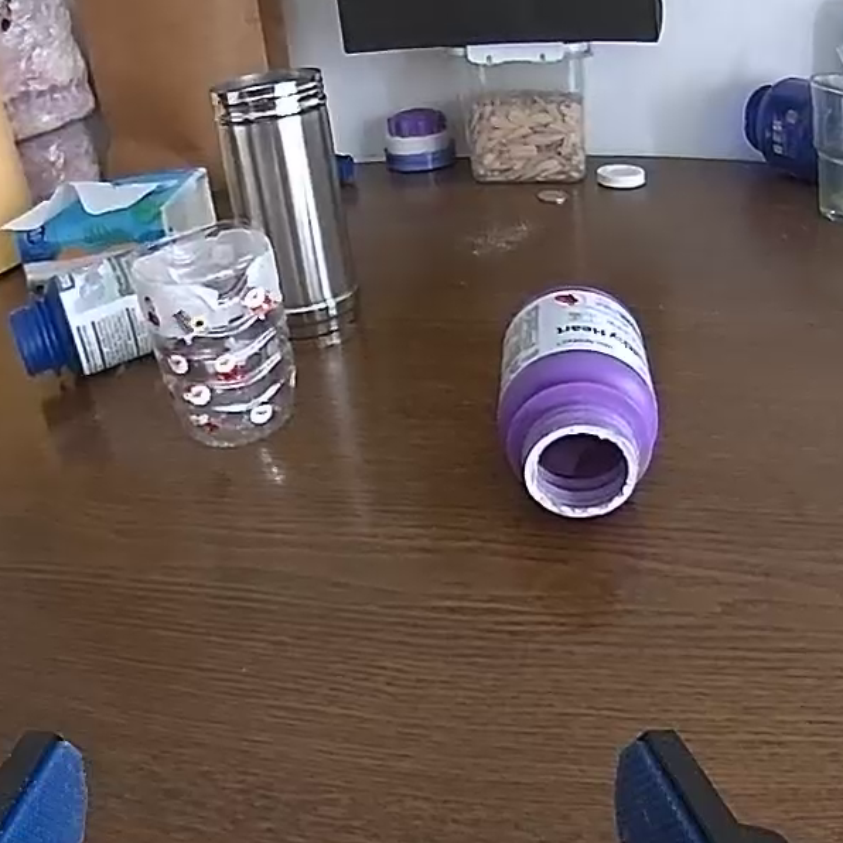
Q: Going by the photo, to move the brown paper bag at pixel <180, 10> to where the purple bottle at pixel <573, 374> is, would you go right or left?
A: right
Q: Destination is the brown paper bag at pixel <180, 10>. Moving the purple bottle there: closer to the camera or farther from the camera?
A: farther
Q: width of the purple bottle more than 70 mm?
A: no
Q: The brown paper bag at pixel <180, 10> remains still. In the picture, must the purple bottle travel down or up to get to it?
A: up
